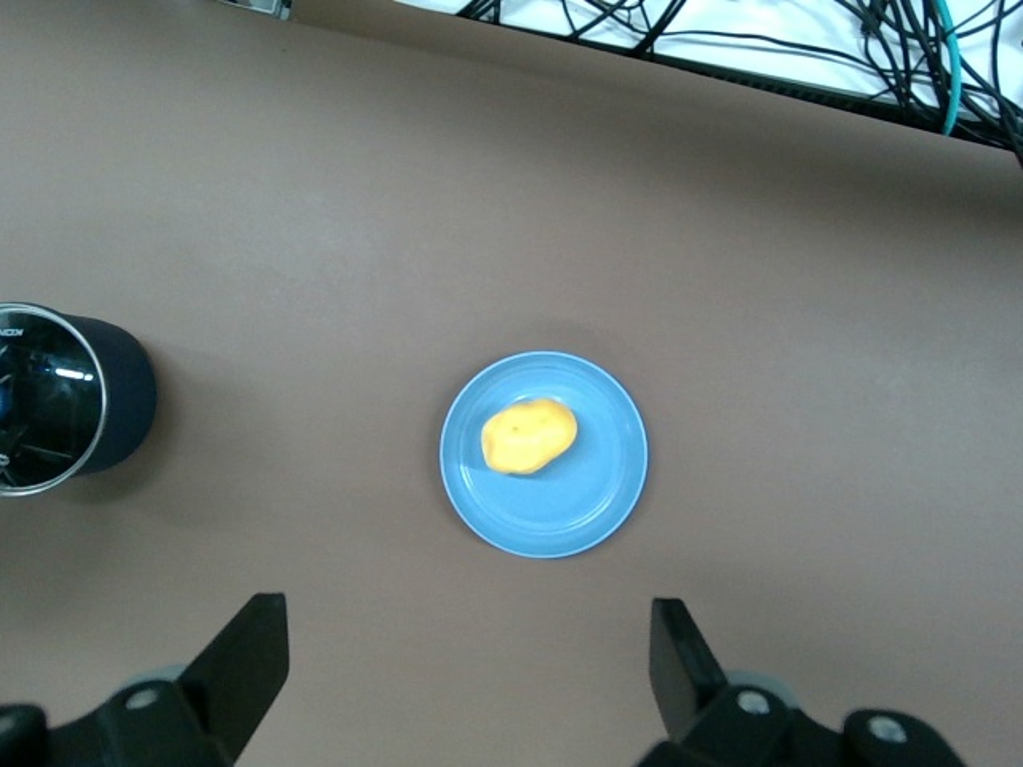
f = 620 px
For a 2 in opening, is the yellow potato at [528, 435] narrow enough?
no
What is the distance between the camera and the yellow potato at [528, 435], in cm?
56.5 cm
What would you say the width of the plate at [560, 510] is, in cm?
20.1 cm
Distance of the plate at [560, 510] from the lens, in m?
0.610 m
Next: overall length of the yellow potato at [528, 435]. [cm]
9.2 cm
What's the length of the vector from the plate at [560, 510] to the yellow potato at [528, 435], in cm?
9.5 cm
